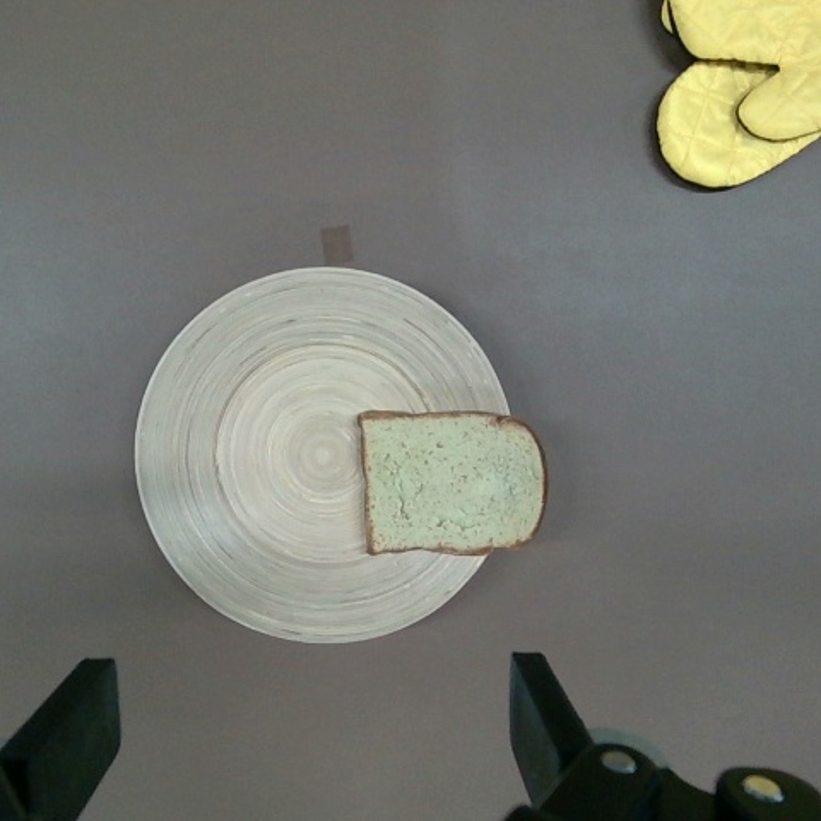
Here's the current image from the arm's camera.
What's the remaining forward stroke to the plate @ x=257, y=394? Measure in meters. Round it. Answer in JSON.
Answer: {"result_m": 0.39}
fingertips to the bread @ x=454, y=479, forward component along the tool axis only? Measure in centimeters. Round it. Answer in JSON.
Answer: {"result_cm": 34}
